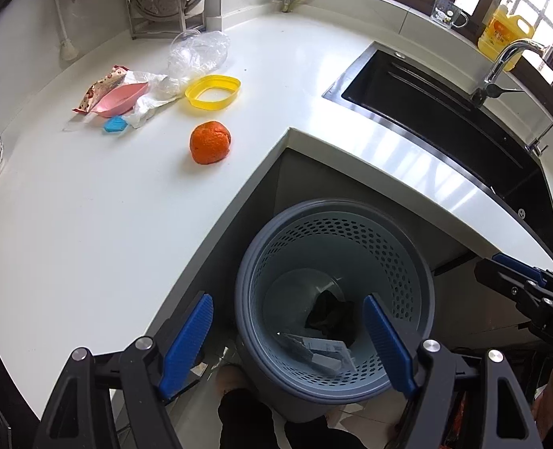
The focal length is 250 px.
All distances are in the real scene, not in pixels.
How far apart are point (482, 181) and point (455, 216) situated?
57.2cm

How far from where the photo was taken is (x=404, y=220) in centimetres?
33.7

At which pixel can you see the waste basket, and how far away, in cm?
(408, 268), 32.2 cm

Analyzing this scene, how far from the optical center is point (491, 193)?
28.9 centimetres

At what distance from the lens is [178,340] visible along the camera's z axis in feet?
0.257

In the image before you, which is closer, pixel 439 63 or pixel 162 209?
pixel 162 209

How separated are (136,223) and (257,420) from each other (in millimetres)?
654

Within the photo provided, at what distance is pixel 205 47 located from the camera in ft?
0.951

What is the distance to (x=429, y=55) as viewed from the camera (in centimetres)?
49.1

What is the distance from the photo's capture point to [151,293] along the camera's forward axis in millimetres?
189

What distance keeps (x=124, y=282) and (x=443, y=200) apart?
379 millimetres

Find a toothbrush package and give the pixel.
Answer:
(320,353)

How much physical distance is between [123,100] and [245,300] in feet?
1.178

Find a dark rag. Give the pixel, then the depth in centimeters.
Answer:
[332,315], 45.3 centimeters

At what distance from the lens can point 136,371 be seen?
5.7 cm

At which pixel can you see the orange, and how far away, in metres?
[210, 142], 0.232 metres

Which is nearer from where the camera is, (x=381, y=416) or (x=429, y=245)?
(x=429, y=245)

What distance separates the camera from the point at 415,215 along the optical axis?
31.7 cm

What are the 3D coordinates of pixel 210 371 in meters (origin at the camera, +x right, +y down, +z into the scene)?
(-0.271, 0.581, 0.815)

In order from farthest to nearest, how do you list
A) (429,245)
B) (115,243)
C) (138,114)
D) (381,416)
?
1. (381,416)
2. (429,245)
3. (138,114)
4. (115,243)

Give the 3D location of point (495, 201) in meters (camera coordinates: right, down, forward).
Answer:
(0.366, -0.042, 0.284)
